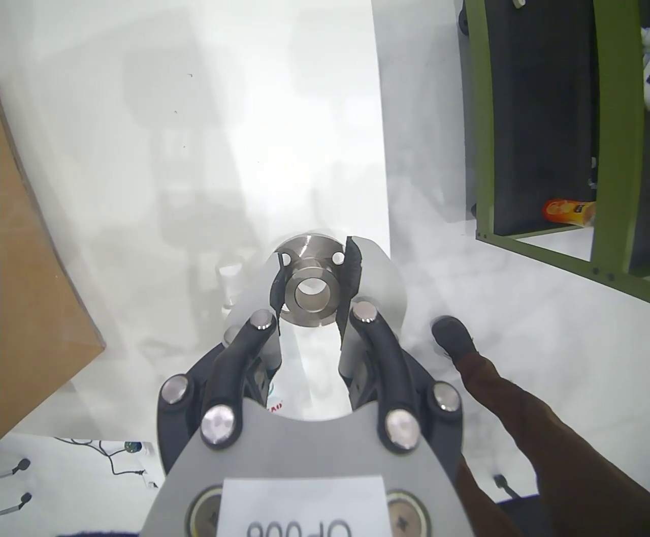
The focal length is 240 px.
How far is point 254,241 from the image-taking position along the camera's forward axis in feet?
0.549

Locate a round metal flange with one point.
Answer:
(310,292)

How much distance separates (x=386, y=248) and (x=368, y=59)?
11.4 cm

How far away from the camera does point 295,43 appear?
0.134 meters

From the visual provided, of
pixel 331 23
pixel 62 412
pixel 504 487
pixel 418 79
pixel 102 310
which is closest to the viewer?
pixel 331 23

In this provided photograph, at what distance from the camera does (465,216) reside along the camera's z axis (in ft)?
2.510

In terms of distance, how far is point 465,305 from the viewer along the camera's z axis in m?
0.843

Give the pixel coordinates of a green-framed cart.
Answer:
[483, 153]

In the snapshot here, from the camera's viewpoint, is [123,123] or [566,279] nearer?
[123,123]

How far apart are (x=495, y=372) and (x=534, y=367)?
1.192 feet

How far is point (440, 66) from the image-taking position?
647mm

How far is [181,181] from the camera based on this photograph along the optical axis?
0.158 m

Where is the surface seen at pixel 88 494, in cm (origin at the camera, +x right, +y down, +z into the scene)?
(-131.4, 136.4, 119.7)

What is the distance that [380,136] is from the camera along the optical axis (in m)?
0.147

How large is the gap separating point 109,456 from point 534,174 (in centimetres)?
206.4

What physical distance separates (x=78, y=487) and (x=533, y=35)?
273.1cm

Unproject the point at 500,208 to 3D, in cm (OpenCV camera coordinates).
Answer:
(47.7, -12.6, 61.2)

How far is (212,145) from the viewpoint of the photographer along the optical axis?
5.95 inches

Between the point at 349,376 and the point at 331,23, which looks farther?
the point at 331,23
